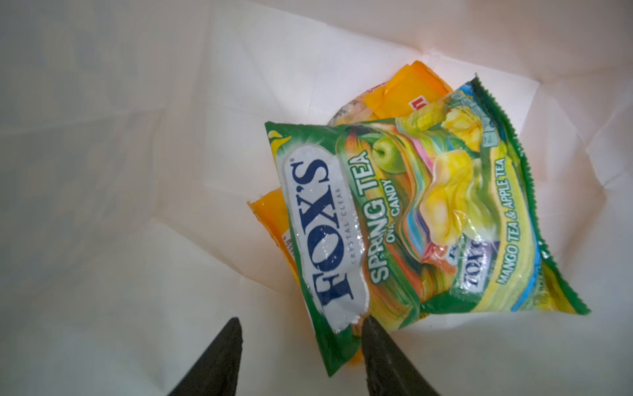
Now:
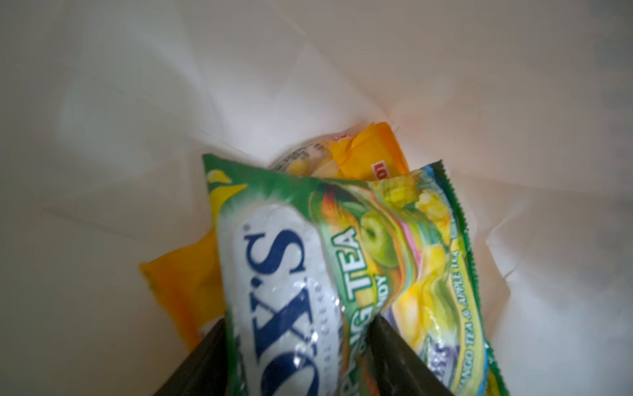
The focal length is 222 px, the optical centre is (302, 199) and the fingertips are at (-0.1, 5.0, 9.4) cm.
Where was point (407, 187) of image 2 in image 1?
[435, 111]
